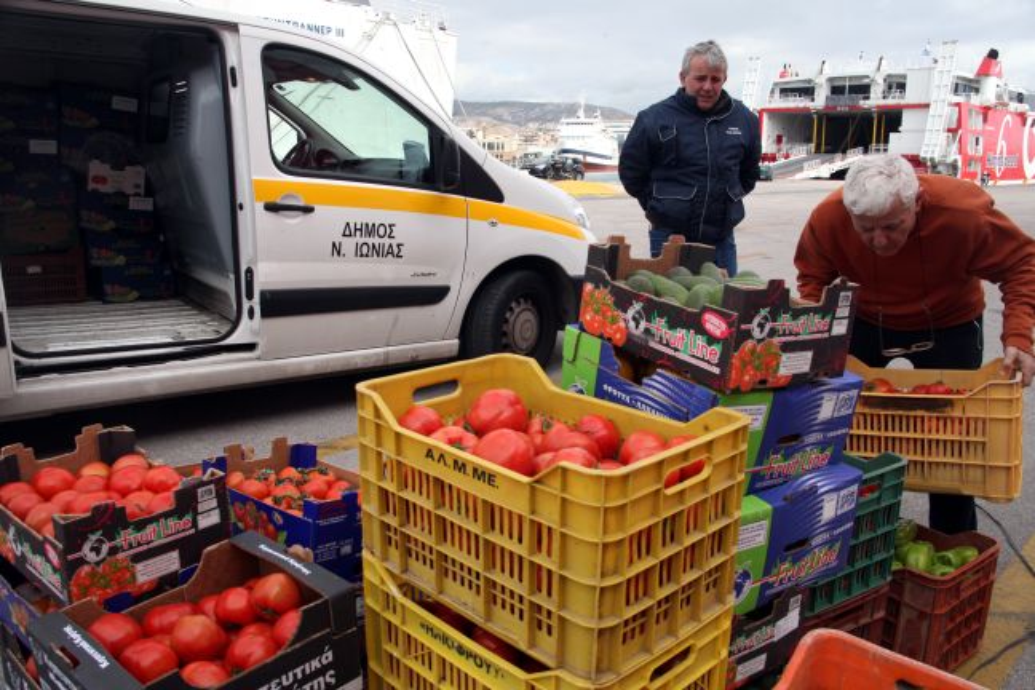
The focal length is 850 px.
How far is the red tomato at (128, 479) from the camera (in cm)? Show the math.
Opposite edges: (109, 488), (147, 471)
Physical span ≈ 12.9 cm
Span in the image = √((147 - 109)² + (488 - 471)²) = 42 px
Distance = focal length · physical span / span in the image = 850 · 12.9 / 42 = 261.1 cm
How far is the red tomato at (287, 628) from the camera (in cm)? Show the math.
Opposite edges: (299, 609), (279, 646)
Physical span ≈ 9.9 cm
Span in the image = √((299 - 279)² + (646 - 609)²) = 42 px
Distance = focal length · physical span / span in the image = 850 · 9.9 / 42 = 200.4 cm
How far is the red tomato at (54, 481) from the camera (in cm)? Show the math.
Opposite edges: (34, 489), (70, 472)
Physical span ≈ 12.6 cm
Span in the image = √((70 - 34)² + (489 - 472)²) = 40 px
Distance = focal length · physical span / span in the image = 850 · 12.6 / 40 = 267.8 cm
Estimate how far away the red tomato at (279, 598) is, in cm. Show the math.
Opposite edges: (252, 604), (298, 585)
Physical span ≈ 12.5 cm
Span in the image = √((298 - 252)² + (604 - 585)²) = 50 px
Distance = focal length · physical span / span in the image = 850 · 12.5 / 50 = 212.5 cm
